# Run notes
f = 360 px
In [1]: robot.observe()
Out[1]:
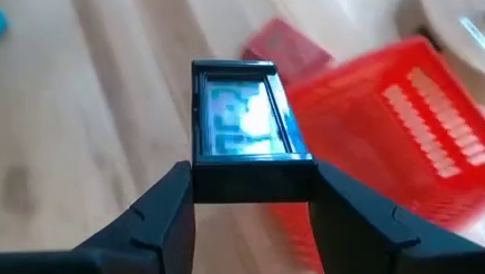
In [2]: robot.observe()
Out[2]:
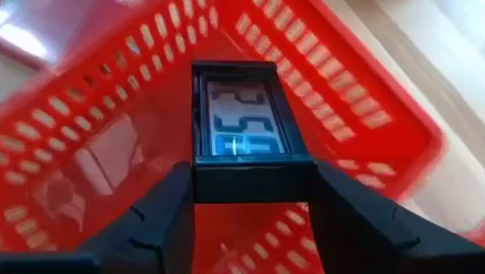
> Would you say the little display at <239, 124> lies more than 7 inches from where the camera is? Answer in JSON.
{"value": false}
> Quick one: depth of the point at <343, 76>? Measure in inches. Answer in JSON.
{"value_in": 5.7}
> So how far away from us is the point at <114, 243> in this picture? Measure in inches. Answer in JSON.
{"value_in": 2.4}
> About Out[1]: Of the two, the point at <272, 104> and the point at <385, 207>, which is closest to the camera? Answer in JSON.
{"value": "point at <385, 207>"}
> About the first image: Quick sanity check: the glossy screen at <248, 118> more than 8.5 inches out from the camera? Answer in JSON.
{"value": false}
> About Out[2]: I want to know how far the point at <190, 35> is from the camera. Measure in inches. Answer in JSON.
{"value_in": 6.3}
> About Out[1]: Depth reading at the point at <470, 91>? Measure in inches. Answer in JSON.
{"value_in": 12.1}
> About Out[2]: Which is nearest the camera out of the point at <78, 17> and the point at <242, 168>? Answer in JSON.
{"value": "point at <242, 168>"}
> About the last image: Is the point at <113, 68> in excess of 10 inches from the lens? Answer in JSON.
{"value": false}
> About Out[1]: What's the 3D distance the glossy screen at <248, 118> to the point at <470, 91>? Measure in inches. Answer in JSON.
{"value_in": 10.7}
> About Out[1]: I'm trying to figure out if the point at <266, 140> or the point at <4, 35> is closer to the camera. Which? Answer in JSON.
{"value": "point at <266, 140>"}
